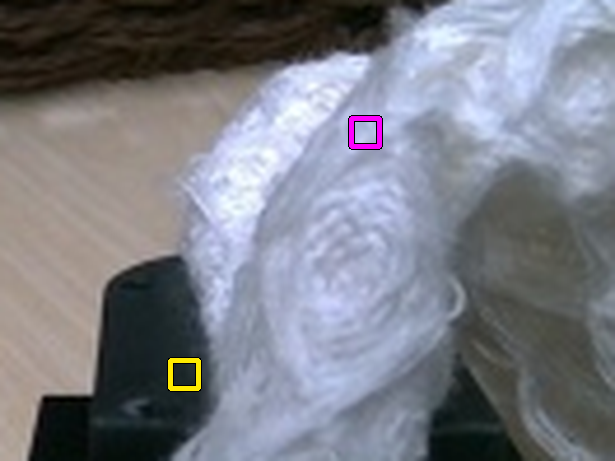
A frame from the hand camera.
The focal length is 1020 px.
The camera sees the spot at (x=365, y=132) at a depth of 7.7 cm.
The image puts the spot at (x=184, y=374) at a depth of 8.6 cm.
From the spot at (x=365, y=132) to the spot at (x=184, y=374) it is 2.6 cm.
